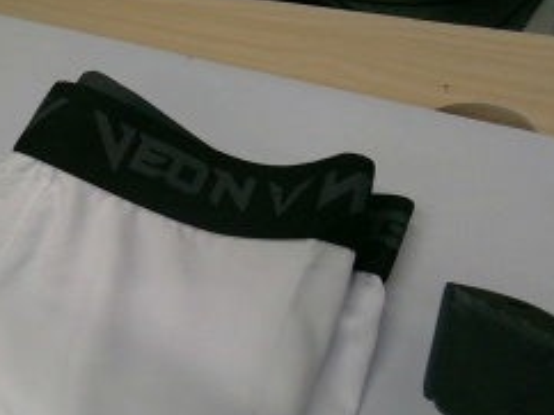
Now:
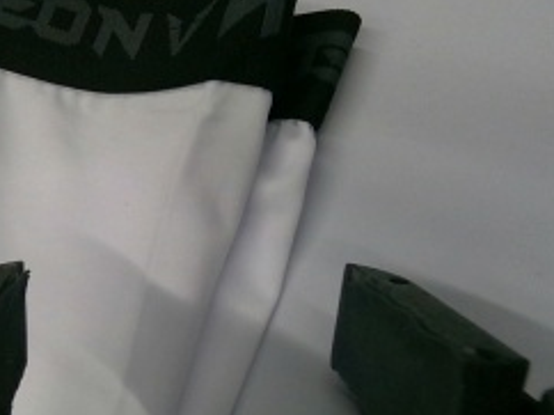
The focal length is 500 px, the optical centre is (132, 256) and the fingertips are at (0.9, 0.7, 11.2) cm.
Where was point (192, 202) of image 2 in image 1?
[295, 328]
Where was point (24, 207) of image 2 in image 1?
[145, 315]
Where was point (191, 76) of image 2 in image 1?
[295, 232]
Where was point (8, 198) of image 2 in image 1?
[132, 306]
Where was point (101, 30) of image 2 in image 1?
[216, 186]
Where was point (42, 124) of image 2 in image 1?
[166, 251]
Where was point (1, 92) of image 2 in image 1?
[134, 222]
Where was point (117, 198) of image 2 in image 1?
[226, 317]
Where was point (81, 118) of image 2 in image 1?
[198, 250]
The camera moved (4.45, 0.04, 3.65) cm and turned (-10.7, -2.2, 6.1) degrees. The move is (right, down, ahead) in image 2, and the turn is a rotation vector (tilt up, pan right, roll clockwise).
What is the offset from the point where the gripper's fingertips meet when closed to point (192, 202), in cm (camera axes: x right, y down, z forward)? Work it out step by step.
Match in image 1: (295, 328)
Lens distortion: small
With the camera's turn undone = (295, 328) rotated by (10.7, 2.2, -6.1) degrees = (317, 216)
Shift in x = 317 - 192 = 125 px
Pixels from centre = 317 - 132 = 185 px
Depth = (focal length × move right - pixels from centre × move ahead) / shift = (500 × 4.45 - 185 × 3.65) / 125 = (2225 - 675.25) / 125 = 1549.75 / 125 = 12.4 cm
Right of the camera = (x - centre x) × depth / focal length = (192 - 132) × 12.4 / 500 = 1.5 cm
Down from the camera = (y - centre y) × depth / focal length = (202 - 256) × 12.4 / 500 = -1.3 cm
From the fingertips = (right, down, depth) - fingertips = (1.5, -1.3, 12.4) - (0.9, 0.7, 11.2) = (0.6, -2.0, 1.2) cm
Between the fingers? no
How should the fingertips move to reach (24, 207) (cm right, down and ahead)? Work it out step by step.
Match in image 1: (145, 315)
Lens distortion: small
With the camera's turn undone = (145, 315) rotated by (10.7, 2.2, -6.1) degrees = (165, 219)
Shift in x = 165 - 24 = 141 px
Pixels from centre = 165 - 132 = 33 px
Depth = (focal length × move right - pixels from centre × move ahead) / shift = (500 × 4.45 - 33 × 3.65) / 141 = (2225 - 120.45) / 141 = 2104.55 / 141 = 14.9 cm
Right of the camera = (x - centre x) × depth / focal length = (24 - 132) × 14.9 / 500 = -3.2 cm
Down from the camera = (y - centre y) × depth / focal length = (207 - 256) × 14.9 / 500 = -1.5 cm
From the fingertips = (right, down, depth) - fingertips = (-3.2, -1.5, 14.9) - (0.9, 0.7, 11.2) = (-4.1, -2.2, 3.7) cm
Between the fingers? no
